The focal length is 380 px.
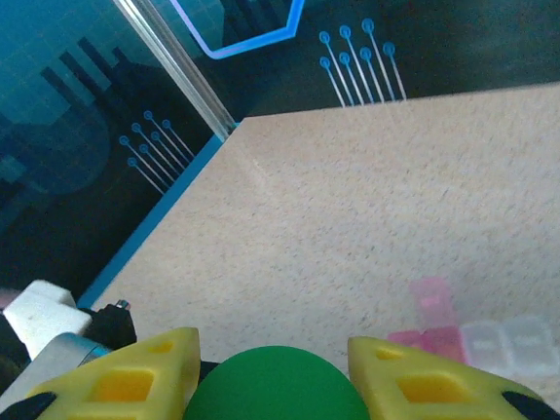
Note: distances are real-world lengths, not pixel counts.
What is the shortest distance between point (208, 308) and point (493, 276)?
0.33m

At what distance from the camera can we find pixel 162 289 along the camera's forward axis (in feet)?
1.85

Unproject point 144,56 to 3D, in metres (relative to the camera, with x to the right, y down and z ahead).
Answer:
(-0.265, -0.302, 0.738)

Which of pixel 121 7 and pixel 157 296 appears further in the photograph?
pixel 121 7

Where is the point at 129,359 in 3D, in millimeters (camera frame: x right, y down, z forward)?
(-30, 30, 74)

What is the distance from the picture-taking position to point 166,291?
0.56 metres

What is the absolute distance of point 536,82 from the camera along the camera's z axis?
46.3 centimetres

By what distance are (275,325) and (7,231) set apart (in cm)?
47.3

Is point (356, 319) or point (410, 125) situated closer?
point (356, 319)

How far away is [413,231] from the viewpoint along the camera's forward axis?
413 millimetres

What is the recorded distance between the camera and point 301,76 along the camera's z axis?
657 millimetres

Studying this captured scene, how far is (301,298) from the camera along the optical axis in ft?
1.40

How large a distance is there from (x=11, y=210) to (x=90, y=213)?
0.407 ft

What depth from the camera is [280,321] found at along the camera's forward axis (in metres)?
0.42

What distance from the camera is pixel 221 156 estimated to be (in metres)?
0.76

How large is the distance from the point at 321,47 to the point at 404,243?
1.127ft

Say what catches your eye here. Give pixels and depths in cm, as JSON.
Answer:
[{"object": "pill box", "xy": [485, 338], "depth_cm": 28.7}, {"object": "table", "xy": [348, 197], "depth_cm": 49.9}]

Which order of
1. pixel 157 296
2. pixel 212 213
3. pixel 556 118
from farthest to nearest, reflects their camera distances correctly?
pixel 212 213
pixel 157 296
pixel 556 118
